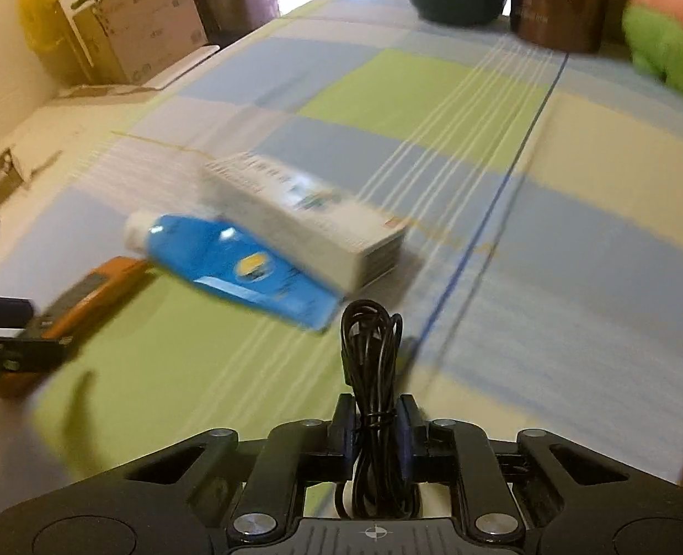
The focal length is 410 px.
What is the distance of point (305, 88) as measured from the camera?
1.140 feet

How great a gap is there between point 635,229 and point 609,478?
0.20 m

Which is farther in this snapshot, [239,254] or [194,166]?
[194,166]

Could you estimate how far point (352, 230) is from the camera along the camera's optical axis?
18.9 centimetres

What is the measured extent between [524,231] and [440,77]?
0.20 m

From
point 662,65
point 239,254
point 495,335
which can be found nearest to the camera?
point 495,335

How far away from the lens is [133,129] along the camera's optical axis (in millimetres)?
364

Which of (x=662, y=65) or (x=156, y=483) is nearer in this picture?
(x=156, y=483)

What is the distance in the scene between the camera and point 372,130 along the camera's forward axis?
0.29 m

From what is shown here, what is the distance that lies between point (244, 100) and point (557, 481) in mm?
377

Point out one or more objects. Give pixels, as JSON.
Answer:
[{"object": "bundled black cable", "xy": [371, 344]}]

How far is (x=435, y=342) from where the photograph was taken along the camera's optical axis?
0.18 m

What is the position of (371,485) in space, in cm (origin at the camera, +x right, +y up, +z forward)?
(0.8, -6.3, 11.4)

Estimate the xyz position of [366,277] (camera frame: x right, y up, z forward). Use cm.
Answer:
(1.1, 0.0, 19.2)

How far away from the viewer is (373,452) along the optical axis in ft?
0.39

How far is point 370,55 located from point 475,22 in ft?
0.48

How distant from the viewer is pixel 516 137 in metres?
0.27

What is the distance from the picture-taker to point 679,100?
28.8 cm
